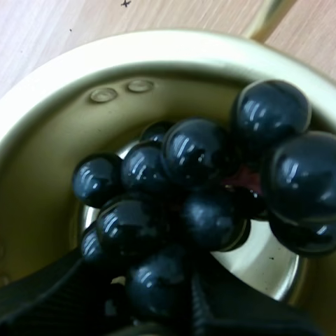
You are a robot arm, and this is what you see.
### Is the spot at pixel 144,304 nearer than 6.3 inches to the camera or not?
yes

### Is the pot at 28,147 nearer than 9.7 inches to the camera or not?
yes

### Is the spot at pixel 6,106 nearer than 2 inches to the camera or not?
no

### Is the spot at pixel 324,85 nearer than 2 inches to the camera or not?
no

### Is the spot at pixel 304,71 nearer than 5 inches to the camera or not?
yes

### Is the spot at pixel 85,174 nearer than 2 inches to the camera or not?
no

